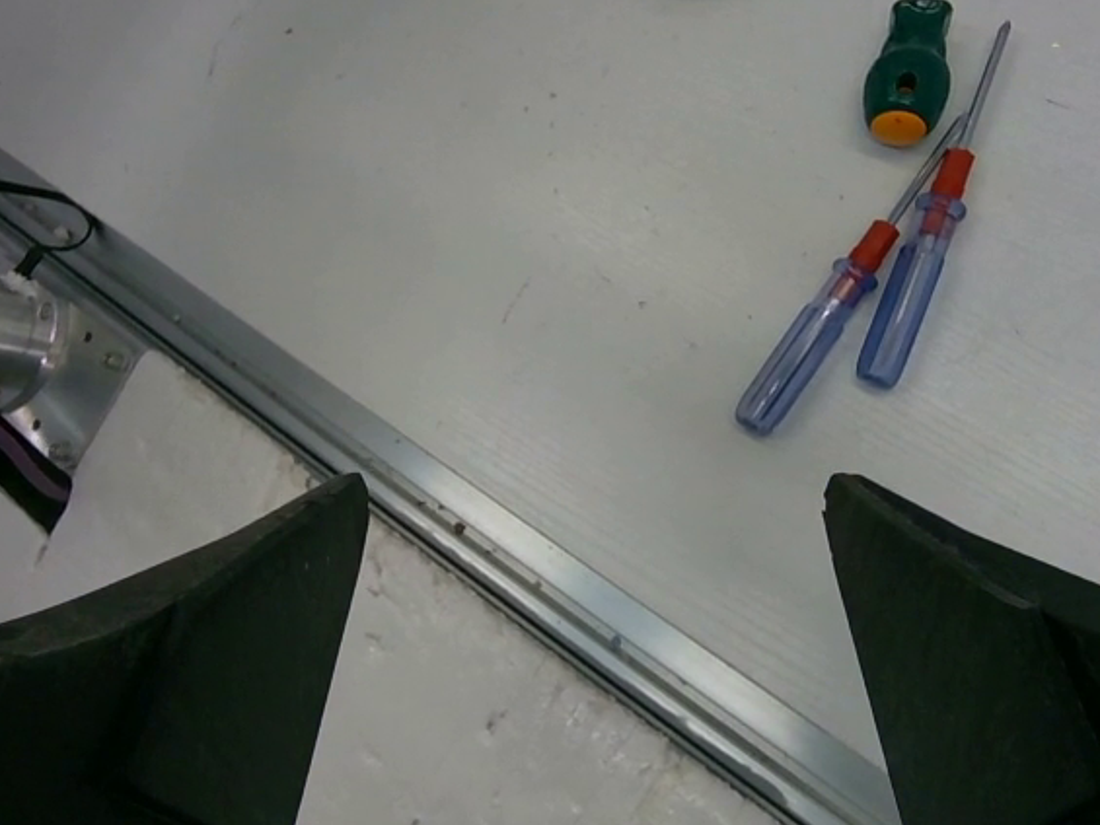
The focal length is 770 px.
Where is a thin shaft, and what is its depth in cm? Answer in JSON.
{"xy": [1005, 30], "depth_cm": 32.0}
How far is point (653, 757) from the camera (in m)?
0.312
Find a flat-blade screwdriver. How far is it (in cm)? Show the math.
Location: (917, 263)
Edge pixels: (921, 195), (965, 212)
Span in pixels = √((965 - 921)² + (212 - 195)²) = 47 px
Physical span ≈ 1.8 cm
Distance = focal length × physical span / span in pixels = 770 × 1.8 / 47 = 29.5 cm
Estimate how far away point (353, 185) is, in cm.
41.5
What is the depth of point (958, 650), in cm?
9.3
